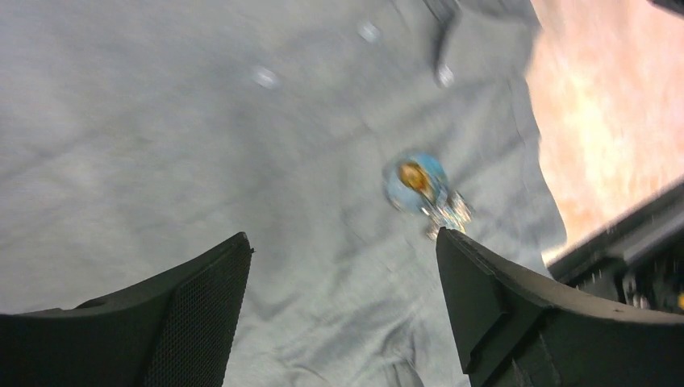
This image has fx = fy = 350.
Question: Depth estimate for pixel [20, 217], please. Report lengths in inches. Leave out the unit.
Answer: 7.3

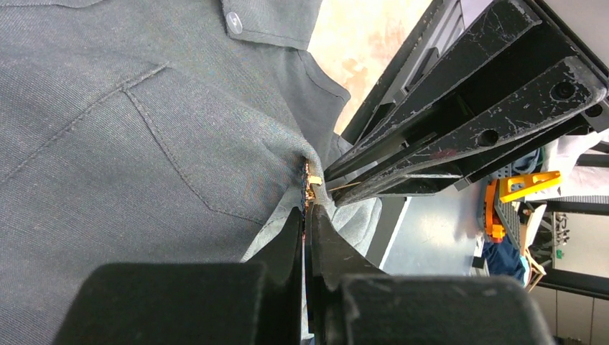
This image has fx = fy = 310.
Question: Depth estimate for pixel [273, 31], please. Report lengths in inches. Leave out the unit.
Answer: 8.3

